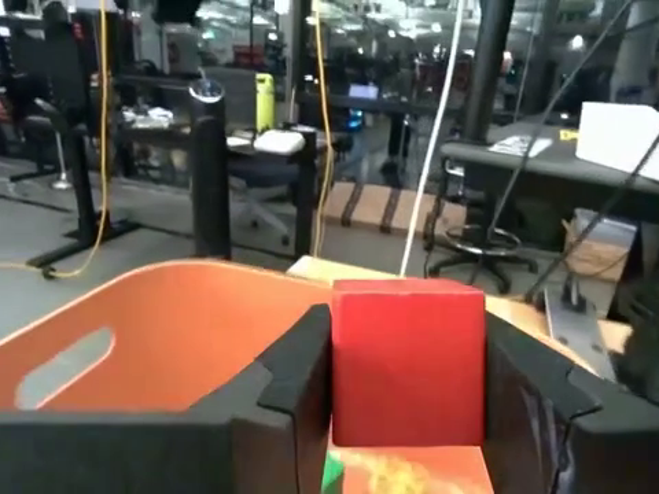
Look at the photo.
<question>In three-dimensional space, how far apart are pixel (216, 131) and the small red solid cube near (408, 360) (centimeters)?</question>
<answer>162.7 centimeters.</answer>
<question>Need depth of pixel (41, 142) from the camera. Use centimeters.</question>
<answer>364.9 centimeters.</answer>
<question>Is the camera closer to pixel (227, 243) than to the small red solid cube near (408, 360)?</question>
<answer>No.</answer>
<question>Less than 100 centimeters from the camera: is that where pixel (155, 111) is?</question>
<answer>No.</answer>
